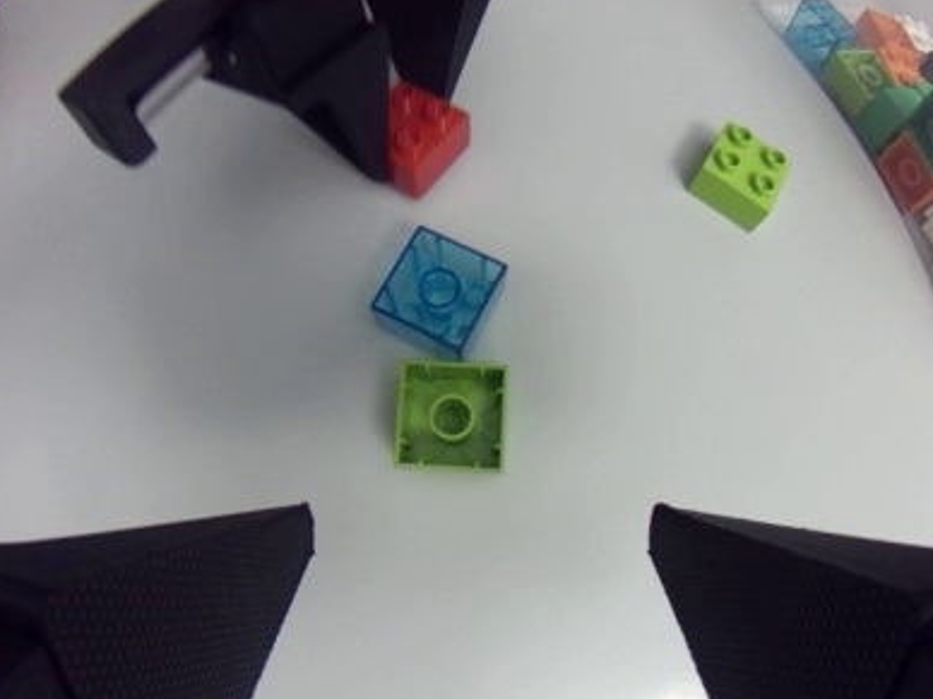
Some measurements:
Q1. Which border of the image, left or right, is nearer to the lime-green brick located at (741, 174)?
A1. right

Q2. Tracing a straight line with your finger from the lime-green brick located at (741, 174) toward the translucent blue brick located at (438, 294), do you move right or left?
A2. left

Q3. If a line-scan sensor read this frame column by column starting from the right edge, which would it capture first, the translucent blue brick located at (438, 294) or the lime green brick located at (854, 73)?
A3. the lime green brick

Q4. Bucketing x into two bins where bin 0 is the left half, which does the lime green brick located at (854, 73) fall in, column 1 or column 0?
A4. column 1

